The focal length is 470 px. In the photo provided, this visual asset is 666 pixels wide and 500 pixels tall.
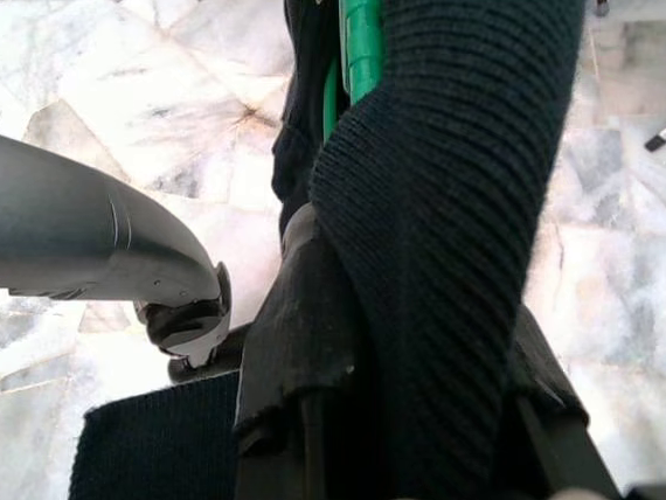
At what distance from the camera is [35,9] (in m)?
1.216

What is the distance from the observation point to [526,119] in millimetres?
83

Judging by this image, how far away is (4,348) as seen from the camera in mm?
847

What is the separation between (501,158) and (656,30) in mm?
1399

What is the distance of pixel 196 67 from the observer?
43.61 inches

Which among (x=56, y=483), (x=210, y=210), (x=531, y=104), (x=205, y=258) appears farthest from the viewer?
(x=210, y=210)

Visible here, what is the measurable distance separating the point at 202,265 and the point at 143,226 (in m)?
0.095

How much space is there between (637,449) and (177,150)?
99.2cm

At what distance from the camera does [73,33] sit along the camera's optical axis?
46.13 inches

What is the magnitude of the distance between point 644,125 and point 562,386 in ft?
3.803

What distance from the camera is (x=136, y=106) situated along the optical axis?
41.50 inches

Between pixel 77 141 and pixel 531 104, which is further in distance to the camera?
pixel 77 141

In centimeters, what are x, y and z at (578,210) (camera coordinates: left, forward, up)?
(-47.5, 92.1, 7.6)

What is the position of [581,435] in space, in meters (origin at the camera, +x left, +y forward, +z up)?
(-0.040, 0.077, -0.030)

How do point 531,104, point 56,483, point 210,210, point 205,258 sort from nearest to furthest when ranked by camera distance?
1. point 531,104
2. point 205,258
3. point 56,483
4. point 210,210

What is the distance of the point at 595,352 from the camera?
2.615 ft

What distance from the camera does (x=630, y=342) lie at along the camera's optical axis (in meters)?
0.804

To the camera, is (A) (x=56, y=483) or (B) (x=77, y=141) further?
(B) (x=77, y=141)

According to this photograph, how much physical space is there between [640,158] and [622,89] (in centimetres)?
19.1

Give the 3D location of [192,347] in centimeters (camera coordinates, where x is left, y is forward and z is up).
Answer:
(15.5, 50.9, -10.7)

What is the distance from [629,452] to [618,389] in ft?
0.311

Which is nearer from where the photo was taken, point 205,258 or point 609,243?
point 205,258

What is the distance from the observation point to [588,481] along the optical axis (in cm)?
6.9
